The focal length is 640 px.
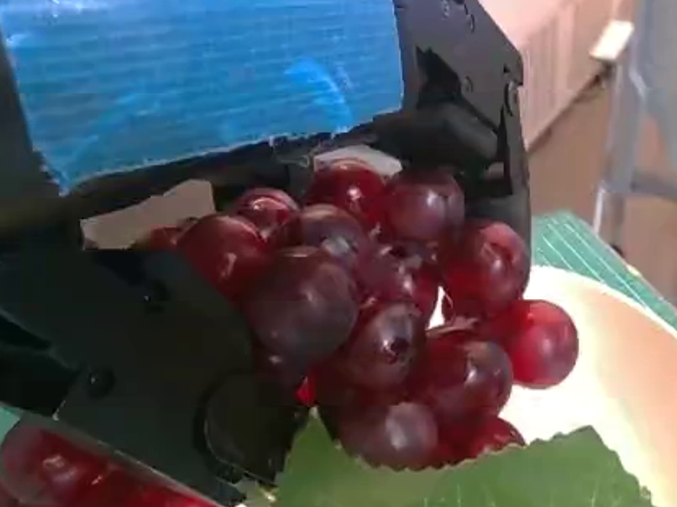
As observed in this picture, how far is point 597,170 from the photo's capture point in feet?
6.993

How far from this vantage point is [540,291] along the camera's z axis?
29.5 centimetres

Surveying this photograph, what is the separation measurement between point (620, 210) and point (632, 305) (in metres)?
0.999

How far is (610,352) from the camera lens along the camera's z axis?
27.6 cm

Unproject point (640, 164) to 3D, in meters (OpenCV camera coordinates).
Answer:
(0.518, -0.154, 1.052)

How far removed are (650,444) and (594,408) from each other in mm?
29

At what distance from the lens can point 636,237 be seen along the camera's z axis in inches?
72.71

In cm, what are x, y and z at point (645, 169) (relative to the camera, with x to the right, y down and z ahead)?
(52.7, -14.5, 105.1)

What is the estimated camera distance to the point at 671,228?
1.856 m

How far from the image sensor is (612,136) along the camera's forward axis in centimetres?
104.9

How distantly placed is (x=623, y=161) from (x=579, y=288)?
0.888 m

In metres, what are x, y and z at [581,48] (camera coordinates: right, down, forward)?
(0.991, -0.839, 2.522)

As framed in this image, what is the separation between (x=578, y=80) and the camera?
102.07 inches

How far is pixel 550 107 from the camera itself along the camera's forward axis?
238.7 centimetres

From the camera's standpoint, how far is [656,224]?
74.20 inches
